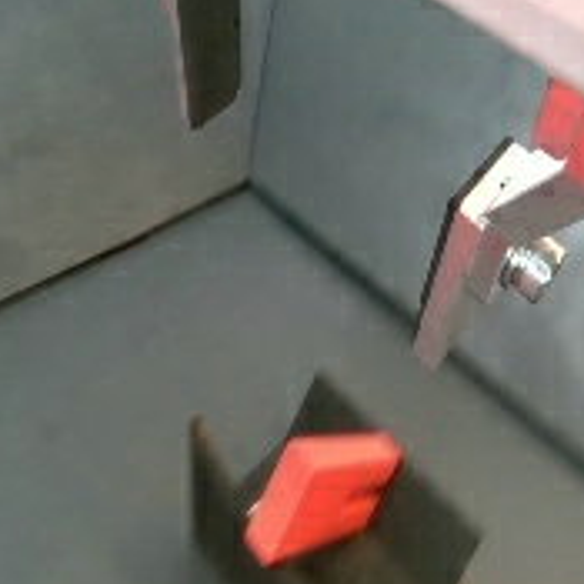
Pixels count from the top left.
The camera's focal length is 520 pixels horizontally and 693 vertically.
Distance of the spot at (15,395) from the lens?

343mm

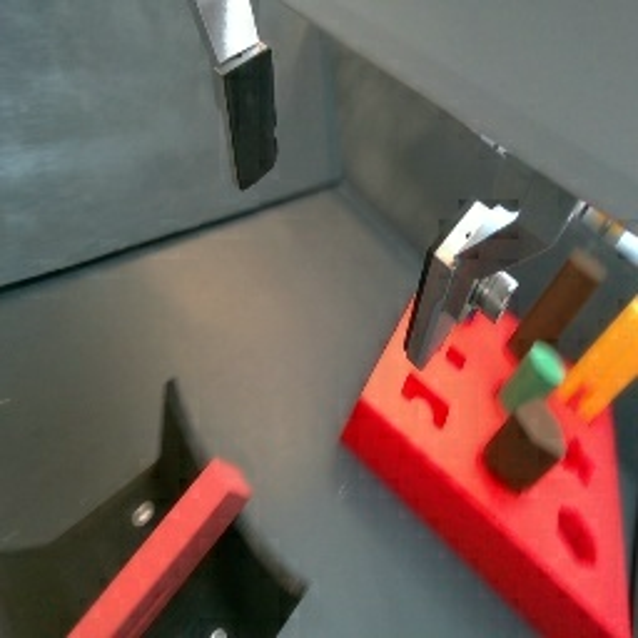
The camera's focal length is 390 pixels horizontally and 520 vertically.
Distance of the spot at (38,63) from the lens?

331mm

